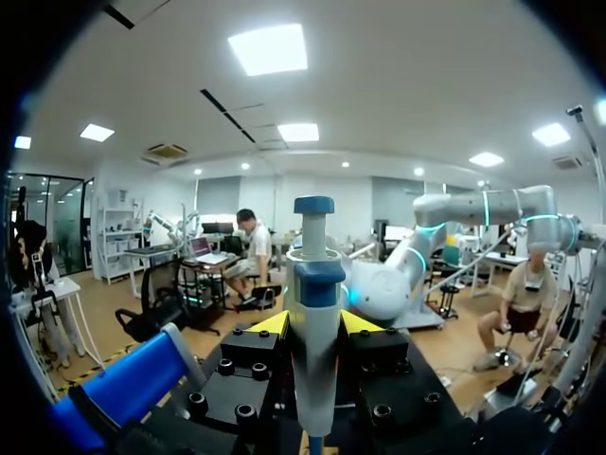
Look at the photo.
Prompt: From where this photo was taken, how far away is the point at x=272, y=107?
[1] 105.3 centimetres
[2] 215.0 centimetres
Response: [2]

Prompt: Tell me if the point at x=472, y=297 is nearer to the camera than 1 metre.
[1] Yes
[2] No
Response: [2]

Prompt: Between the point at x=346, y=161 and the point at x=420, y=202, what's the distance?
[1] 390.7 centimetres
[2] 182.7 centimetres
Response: [1]

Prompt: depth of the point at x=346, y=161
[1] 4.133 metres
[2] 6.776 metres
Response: [1]

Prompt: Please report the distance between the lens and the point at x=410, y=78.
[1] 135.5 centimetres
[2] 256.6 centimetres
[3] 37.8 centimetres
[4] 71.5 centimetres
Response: [1]

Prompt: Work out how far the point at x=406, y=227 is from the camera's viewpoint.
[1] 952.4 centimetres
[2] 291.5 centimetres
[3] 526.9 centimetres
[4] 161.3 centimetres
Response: [3]

